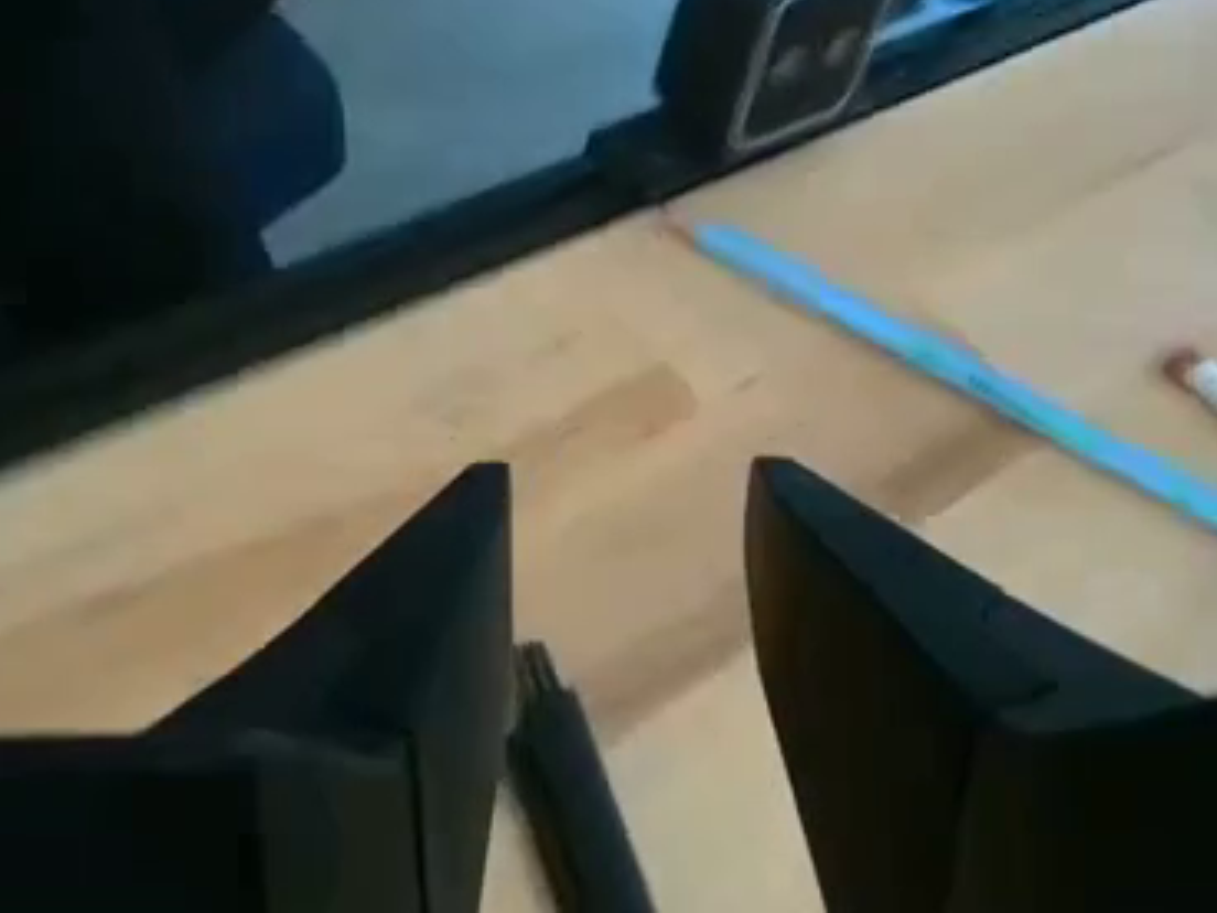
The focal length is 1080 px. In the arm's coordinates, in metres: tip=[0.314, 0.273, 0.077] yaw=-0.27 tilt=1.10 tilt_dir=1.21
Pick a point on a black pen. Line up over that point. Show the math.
Black pen: at (573, 798)
Going straight down, the gripper lands at: (503, 784)
Gap right in the picture: about 0.011 m
Gap up in the picture: about -0.003 m
Picture right, in the arm's axes = (cos(yaw), sin(yaw)) = (cos(-0.27), sin(-0.27)) = (0.964, -0.267)
Picture up, in the arm's axes = (-sin(yaw), cos(yaw)) = (0.267, 0.964)
Move = gap right * picture right + gap up * picture up = 0.011 * (0.964, -0.267) + (-0.003) * (0.267, 0.964) = (0.010, -0.006) m
Goal = tip + move = (0.314, 0.273) + (0.010, -0.006) = (0.324, 0.267) m
Length of the move = sqrt(0.010^2 + (-0.006)^2) = 0.012 m
Lined up before the move (within 0.02 m)? 0.012 < 0.02, so yes
